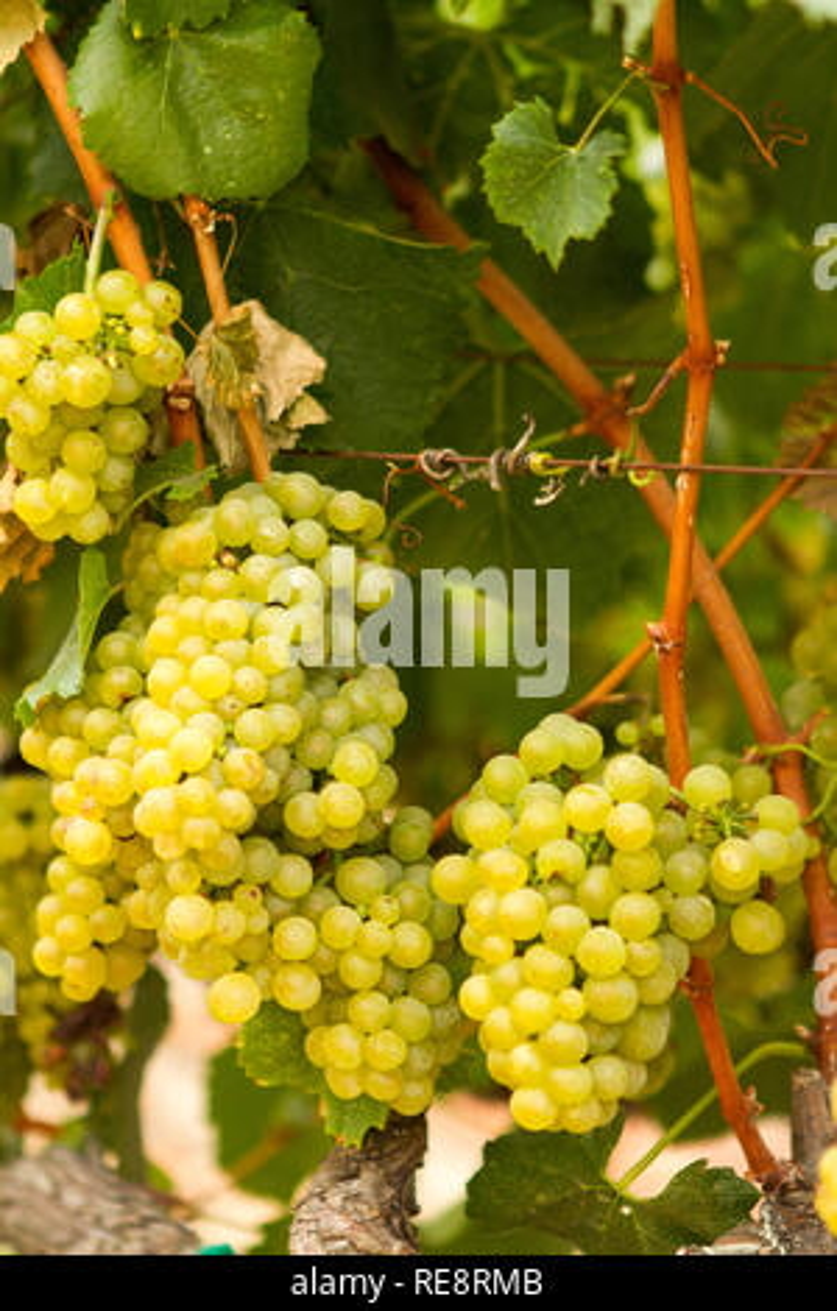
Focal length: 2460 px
the grape bunch located at (216, 743) depth from viewpoint: 65.3 cm
the thin twig located at (219, 316) distance from lens: 71.2 cm
lens-to-grape leaf located at (595, 1203) distance: 73.7 cm
the grapevine branch located at (121, 218) z-depth: 72.4 cm
the surface at (450, 757) range from camera: 109.1 cm
distance camera to the surface at (73, 1050): 93.8 cm
the surface at (375, 958) z-depth: 66.8 cm
